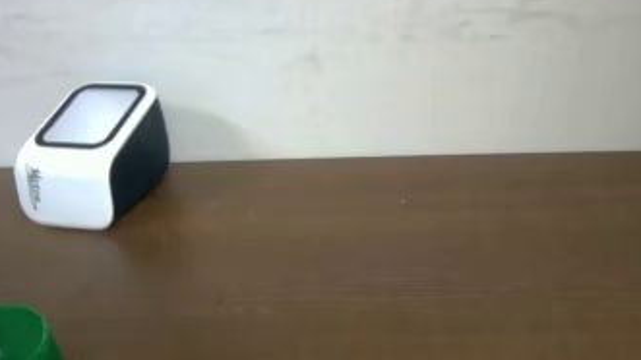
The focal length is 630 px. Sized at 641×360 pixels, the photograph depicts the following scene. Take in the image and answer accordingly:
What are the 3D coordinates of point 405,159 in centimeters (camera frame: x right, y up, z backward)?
(8.6, 2.0, -62.3)

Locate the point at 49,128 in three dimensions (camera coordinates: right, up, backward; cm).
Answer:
(-22.8, 4.2, -56.6)

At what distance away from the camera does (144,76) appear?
0.64m

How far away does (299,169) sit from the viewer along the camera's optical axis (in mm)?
624

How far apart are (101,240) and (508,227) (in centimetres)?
32.6

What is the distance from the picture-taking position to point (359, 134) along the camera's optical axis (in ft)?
2.07

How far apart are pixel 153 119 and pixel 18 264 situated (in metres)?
0.17

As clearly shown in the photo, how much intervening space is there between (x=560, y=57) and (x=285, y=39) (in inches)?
10.10

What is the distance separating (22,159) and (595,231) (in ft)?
1.53

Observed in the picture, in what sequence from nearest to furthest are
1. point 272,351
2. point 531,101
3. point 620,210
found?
point 272,351 → point 620,210 → point 531,101

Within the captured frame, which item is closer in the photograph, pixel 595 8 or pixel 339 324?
pixel 339 324

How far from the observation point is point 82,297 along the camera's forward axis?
0.45 m

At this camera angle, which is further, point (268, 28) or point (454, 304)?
point (268, 28)

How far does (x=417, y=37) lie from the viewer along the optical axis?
1.918 feet

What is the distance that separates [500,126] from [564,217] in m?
0.15

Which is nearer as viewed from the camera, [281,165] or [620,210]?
[620,210]

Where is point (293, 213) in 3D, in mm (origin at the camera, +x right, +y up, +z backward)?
(-22, -29, -539)

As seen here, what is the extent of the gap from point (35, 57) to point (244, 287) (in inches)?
13.77

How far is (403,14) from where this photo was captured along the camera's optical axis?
57.7 cm

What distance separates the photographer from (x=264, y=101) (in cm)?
62.9

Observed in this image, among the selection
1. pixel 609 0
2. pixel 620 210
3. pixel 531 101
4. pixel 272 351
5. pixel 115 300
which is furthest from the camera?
pixel 531 101

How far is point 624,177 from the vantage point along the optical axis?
547mm

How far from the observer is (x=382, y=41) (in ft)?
1.94
